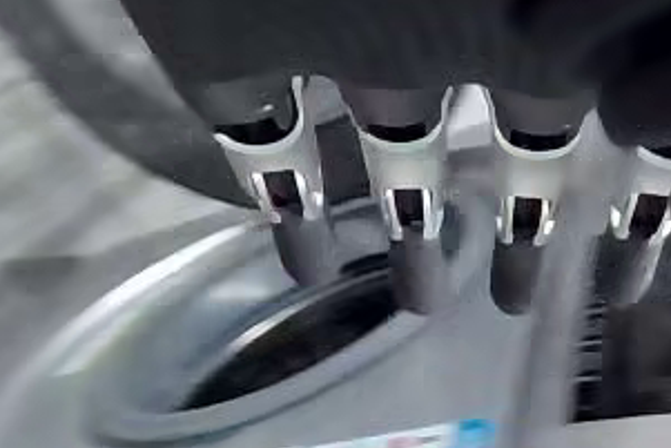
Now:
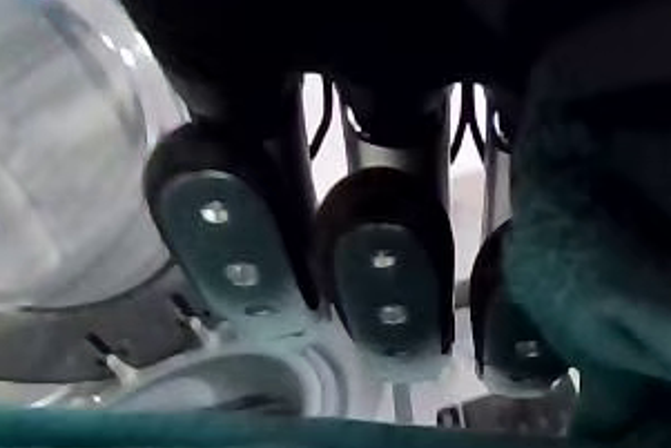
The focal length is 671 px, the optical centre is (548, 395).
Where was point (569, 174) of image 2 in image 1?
moved
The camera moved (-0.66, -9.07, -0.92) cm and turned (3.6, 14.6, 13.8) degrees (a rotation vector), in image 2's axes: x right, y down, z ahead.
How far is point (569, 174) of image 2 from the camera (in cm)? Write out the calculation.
In image 1: it moved, so can't triangulate
Depth by eye: about 6.4 cm
